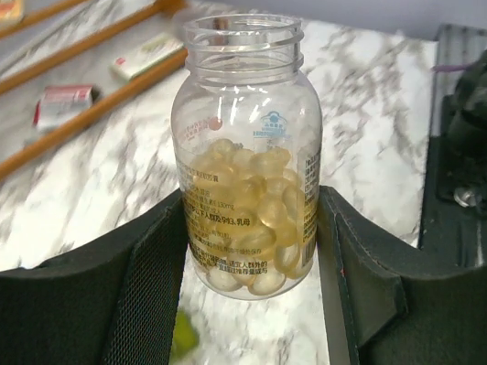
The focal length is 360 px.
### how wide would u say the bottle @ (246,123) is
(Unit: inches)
Maybe 1.8 in.

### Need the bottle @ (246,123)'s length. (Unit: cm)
I'd put the bottle @ (246,123) at 9.6 cm.

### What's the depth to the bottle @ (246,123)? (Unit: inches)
I'd estimate 4.1 in.

